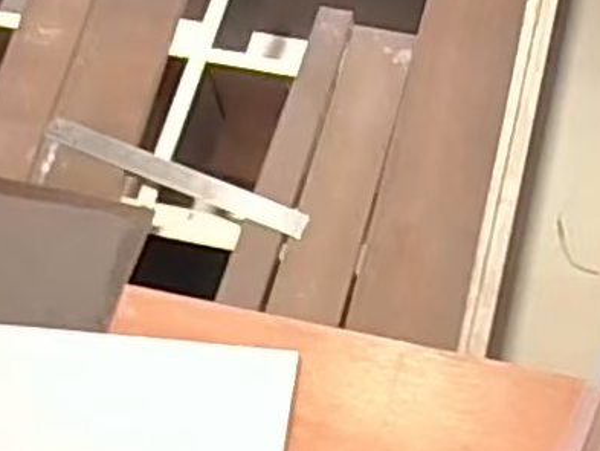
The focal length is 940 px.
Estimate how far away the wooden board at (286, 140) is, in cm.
105.4
